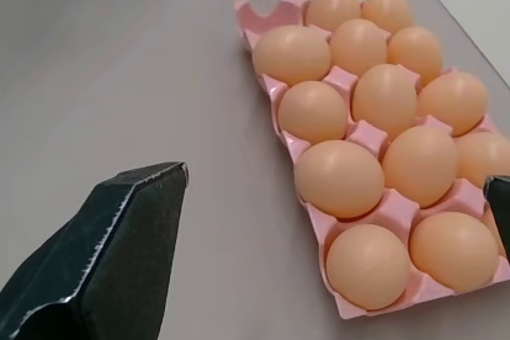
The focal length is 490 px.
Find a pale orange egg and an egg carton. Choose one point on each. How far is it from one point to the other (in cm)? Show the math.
Pale orange egg: at (292, 54), depth ≈ 29.0 cm
Egg carton: at (396, 212), depth ≈ 24.1 cm
Difference in the image plane ≈ 10.2 cm
Depth difference = 29.0 − 24.1 = 4.9 cm
Total distance = √(difference in the image plane² + depth difference²) = √(10.2² + 4.9²) = 11.3 cm
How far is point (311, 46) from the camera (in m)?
0.298
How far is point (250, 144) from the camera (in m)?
0.294
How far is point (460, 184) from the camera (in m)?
0.263
